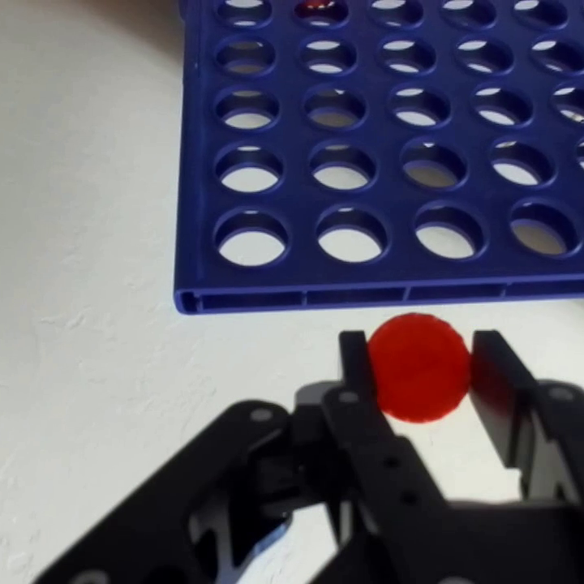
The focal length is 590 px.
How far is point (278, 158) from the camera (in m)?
0.222
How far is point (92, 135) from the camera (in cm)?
33.4
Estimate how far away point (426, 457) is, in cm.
40.6
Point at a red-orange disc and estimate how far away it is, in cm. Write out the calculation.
Pixel: (418, 372)
Opposite edges: (412, 313), (431, 421)
Apparent span = sqrt((431 - 412)^2 + (421 - 313)^2) = 110 px
Actual span ≈ 3.0 cm
Depth = focal length * actual span / apparent span = 590 * 3.0 / 110 = 16.1 cm
